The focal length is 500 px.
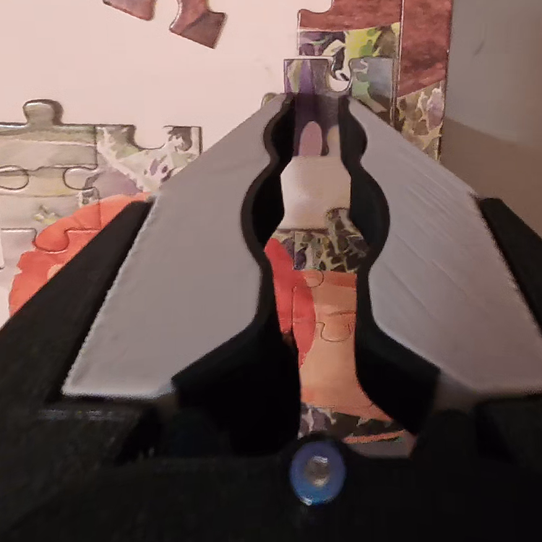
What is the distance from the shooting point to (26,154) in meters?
0.159

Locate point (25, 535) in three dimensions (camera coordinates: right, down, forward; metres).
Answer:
(-0.022, 0.023, 0.057)

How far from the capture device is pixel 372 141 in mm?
107

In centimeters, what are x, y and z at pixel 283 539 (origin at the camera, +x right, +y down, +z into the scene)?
(0.2, 2.4, 5.4)

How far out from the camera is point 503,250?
0.082 meters

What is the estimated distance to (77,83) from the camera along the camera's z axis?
14.9 centimetres

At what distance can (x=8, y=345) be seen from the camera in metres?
0.077

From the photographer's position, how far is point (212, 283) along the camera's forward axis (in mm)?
82

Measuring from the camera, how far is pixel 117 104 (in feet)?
0.498

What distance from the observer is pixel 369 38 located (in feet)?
0.454

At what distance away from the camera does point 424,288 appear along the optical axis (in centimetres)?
7.8
